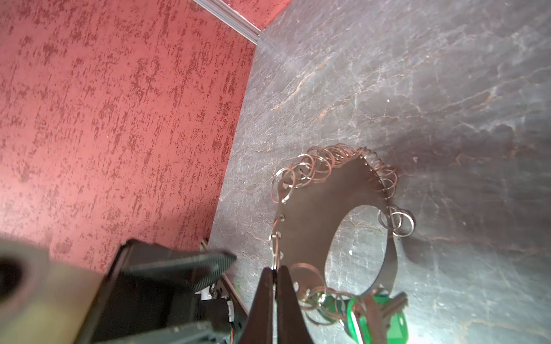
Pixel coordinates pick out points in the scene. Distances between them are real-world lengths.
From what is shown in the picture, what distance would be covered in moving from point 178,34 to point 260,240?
635 mm

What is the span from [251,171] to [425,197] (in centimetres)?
36.7

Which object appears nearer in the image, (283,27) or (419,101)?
(419,101)

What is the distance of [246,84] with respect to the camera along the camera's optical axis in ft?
2.432

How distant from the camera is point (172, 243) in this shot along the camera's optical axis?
627mm

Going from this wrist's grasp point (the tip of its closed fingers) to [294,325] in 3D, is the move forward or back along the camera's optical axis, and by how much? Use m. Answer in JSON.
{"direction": "back", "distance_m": 0.034}

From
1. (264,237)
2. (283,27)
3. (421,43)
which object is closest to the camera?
(421,43)

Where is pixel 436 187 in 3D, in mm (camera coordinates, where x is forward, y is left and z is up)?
(182, -155, -19)

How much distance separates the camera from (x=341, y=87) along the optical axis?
1.016 feet

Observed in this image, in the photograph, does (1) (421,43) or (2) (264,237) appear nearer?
(1) (421,43)

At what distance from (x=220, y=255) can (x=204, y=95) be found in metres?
0.634

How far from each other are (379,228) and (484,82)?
15.7 centimetres

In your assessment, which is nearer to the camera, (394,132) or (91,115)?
(394,132)

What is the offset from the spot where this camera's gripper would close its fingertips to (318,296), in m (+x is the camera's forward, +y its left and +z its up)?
(0.010, -0.026, -0.015)

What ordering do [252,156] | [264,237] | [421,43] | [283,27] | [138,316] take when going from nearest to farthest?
[138,316], [421,43], [264,237], [252,156], [283,27]

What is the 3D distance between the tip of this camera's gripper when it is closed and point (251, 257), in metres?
0.339

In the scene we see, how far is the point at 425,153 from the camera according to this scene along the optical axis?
19.6 centimetres

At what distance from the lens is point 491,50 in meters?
0.173

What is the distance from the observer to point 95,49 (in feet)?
1.674

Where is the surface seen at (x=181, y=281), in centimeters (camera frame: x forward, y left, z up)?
(15.8, 7.4, -8.8)

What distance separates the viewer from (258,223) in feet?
1.356

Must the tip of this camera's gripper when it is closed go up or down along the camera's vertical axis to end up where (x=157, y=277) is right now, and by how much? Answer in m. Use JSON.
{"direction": "down", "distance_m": 0.030}

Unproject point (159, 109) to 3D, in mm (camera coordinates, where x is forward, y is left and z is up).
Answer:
(593, 344, 164)

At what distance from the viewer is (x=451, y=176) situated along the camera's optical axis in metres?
0.175

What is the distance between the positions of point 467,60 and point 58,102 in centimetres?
77.6

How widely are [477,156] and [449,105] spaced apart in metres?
0.053

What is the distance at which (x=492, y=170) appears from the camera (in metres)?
0.155
